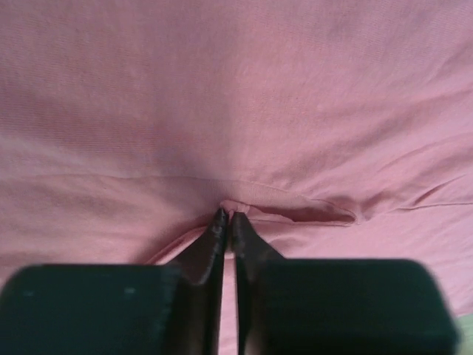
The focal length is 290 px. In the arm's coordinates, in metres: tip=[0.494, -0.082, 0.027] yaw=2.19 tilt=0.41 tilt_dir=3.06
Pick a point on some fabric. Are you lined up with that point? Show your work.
Fabric: pixel (314, 116)
Where the gripper would land: (228, 208)
Offset right in the picture ≈ 0.041 m
Offset up in the picture ≈ 0.048 m
Picture right, in the arm's axes = (cos(yaw), sin(yaw)) = (cos(2.19), sin(2.19)) = (-0.580, 0.814)
Picture up, in the arm's axes = (-sin(yaw), cos(yaw)) = (-0.814, -0.580)
Move = offset right · picture right + offset up · picture up = 0.041 · (-0.580, 0.814) + 0.048 · (-0.814, -0.580) = (-0.063, 0.006) m
New position = tip + move = (0.494, -0.082) + (-0.063, 0.006) = (0.431, -0.076) m
Length of the move = √((-0.063)² + 0.006²) = 0.063 m
Lined up (within 0.02 m)? 0.063 ≥ 0.02, so no
